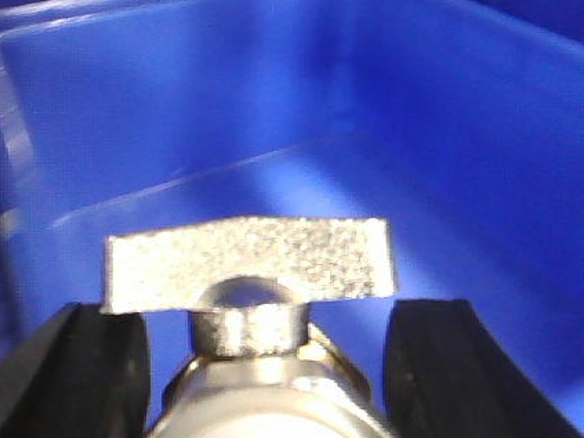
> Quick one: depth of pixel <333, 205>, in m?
0.541 metres.
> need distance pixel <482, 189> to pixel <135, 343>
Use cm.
42.5 centimetres.
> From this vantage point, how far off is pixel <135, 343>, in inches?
4.2 inches.
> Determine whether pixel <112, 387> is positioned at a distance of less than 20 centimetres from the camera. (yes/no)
Yes.
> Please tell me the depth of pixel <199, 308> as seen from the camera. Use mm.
101 millimetres.
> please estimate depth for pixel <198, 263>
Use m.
0.104 metres.
